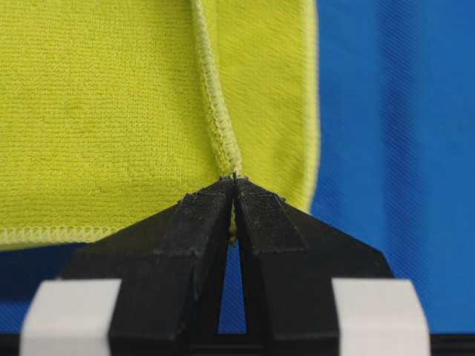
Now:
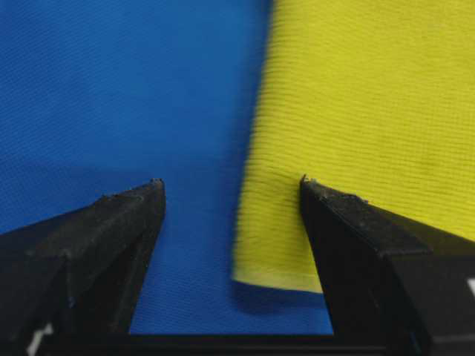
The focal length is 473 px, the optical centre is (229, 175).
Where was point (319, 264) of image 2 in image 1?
on the gripper
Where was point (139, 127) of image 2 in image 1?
out of view
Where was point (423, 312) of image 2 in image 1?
on the gripper
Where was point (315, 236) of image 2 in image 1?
on the gripper
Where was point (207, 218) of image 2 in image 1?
out of view
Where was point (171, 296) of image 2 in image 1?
out of view
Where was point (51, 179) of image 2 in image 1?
out of view
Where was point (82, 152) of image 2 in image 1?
out of view
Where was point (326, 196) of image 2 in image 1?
on the gripper
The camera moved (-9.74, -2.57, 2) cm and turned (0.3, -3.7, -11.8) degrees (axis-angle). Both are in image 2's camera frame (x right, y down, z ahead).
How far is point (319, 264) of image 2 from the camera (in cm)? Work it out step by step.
Same point in image 1: it moves with the camera, so can't triangulate
Depth ≈ 14.2 cm
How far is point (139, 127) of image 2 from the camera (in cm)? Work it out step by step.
Same point in image 1: out of view, so can't triangulate
Depth ≈ 17.1 cm
